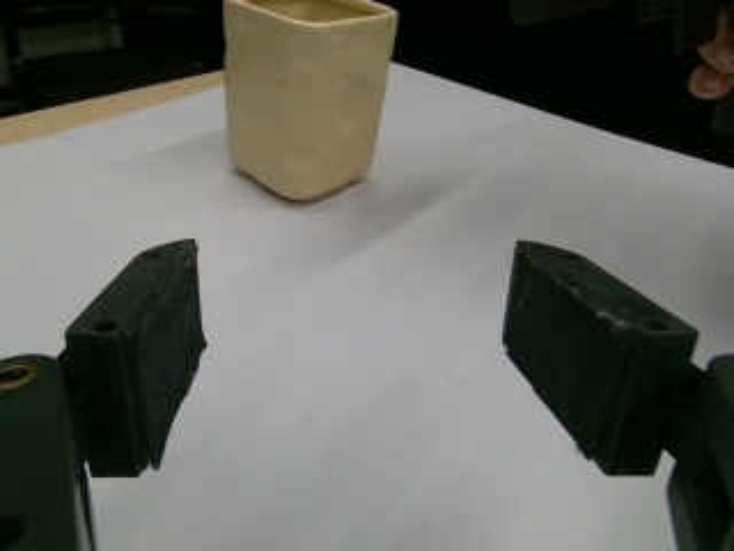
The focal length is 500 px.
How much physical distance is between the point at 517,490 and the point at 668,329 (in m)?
0.13

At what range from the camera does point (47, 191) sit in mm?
293

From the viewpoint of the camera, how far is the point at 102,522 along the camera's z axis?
15.3 centimetres

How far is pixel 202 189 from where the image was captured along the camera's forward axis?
0.32 metres

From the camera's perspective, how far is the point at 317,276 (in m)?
0.27

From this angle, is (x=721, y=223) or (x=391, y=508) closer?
(x=391, y=508)

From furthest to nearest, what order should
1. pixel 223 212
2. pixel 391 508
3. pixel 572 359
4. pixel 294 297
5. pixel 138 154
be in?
pixel 138 154
pixel 223 212
pixel 294 297
pixel 391 508
pixel 572 359

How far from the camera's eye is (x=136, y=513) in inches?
6.19

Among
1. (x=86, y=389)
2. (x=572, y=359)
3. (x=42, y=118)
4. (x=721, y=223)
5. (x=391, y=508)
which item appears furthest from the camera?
(x=42, y=118)

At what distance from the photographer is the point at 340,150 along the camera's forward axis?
0.31 meters

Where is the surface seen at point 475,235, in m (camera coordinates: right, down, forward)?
(0.067, -0.025, 0.321)

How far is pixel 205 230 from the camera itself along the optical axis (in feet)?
0.93

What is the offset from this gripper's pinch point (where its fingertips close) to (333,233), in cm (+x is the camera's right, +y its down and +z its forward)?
(-2.0, -2.8, 18.9)

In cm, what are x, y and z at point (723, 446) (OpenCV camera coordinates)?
(4.3, 2.1, 6.5)

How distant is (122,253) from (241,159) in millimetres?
104

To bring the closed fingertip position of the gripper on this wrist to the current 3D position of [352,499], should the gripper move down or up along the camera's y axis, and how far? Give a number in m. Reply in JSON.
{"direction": "down", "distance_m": 0.076}

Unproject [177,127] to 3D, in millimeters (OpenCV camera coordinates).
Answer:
(-153, -119, 388)

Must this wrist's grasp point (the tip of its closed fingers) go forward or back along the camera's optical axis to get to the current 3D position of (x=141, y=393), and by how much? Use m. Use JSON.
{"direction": "back", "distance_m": 0.042}

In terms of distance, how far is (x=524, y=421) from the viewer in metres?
0.21

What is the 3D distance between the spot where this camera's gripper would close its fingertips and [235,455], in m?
0.10

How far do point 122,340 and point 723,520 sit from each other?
0.08 m

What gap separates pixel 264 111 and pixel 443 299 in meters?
0.15

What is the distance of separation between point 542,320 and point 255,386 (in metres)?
0.14

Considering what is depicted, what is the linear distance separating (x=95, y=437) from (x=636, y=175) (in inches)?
17.80

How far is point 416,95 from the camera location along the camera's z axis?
1.688 ft

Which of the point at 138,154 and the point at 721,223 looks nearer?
the point at 138,154
